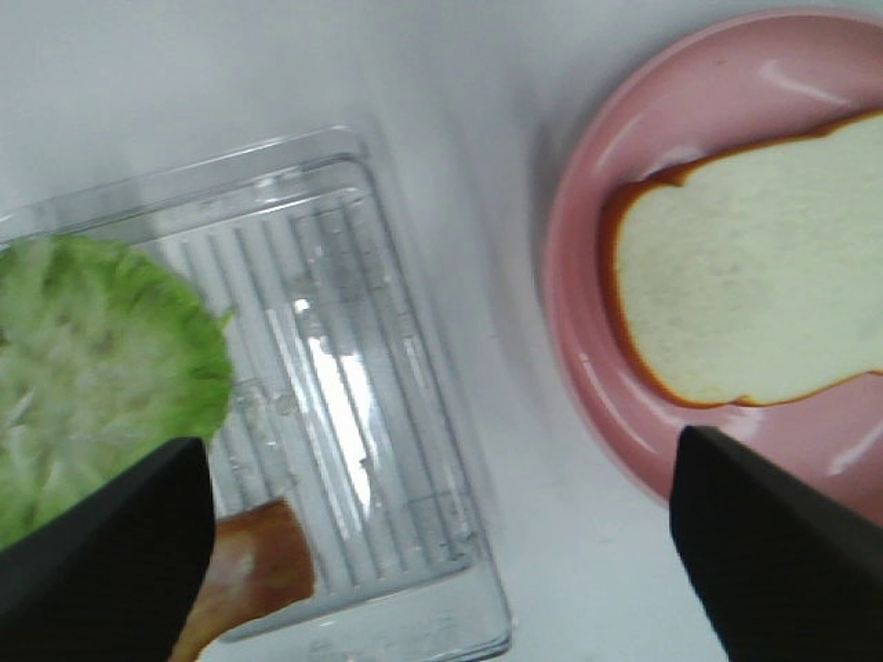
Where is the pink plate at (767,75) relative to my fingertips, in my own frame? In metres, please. right by 0.135, up by 0.059, forward by 0.187
